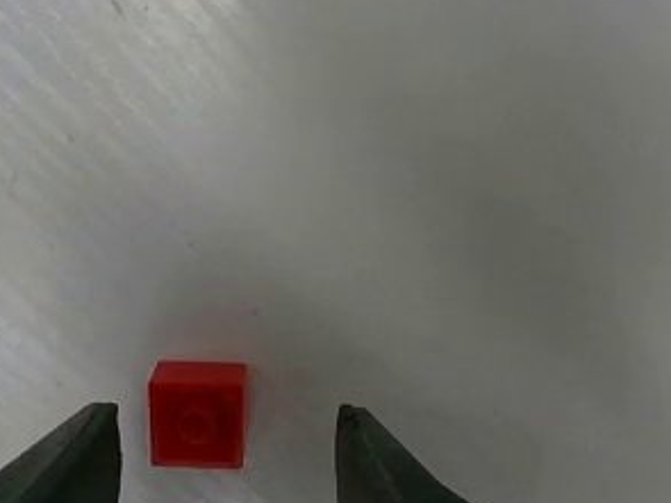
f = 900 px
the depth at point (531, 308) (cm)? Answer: Approximately 15 centimetres.
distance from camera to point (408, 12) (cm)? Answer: Approximately 14 centimetres.
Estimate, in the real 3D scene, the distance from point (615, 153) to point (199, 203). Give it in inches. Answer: Approximately 3 inches.
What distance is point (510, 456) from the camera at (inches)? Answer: Approximately 6 inches.
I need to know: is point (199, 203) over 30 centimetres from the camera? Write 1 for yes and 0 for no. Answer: 0
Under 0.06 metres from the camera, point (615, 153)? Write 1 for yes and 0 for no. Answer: 0
